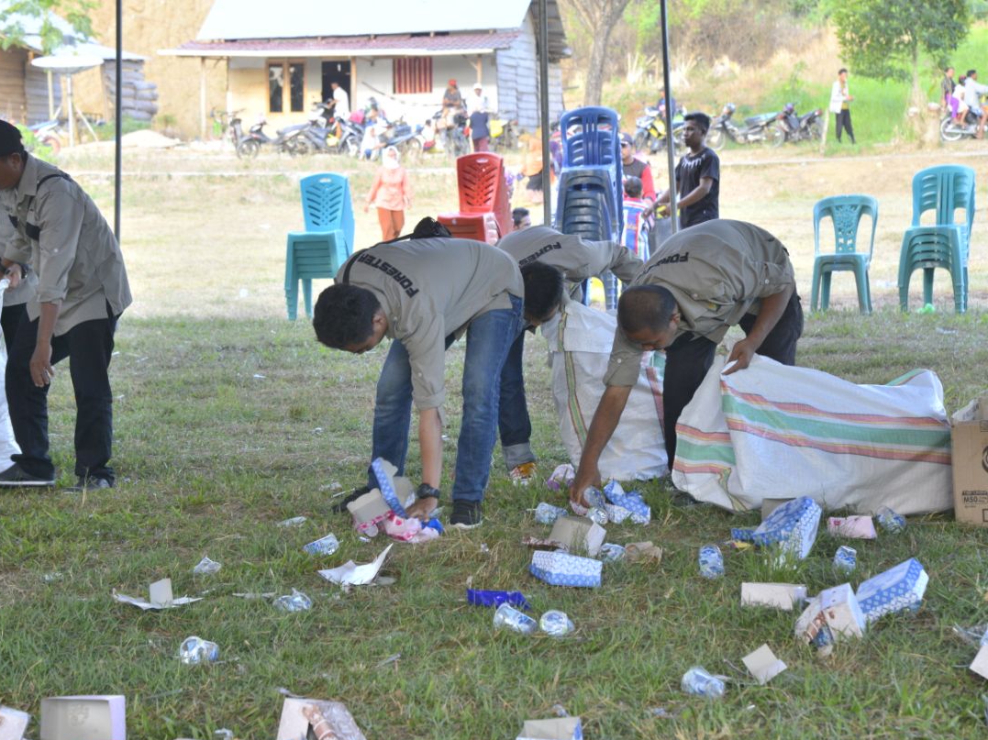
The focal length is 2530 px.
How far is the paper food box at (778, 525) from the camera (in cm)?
793.0
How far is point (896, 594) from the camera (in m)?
6.660
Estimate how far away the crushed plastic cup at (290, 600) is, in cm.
730.1
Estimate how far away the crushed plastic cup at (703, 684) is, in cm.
594.9
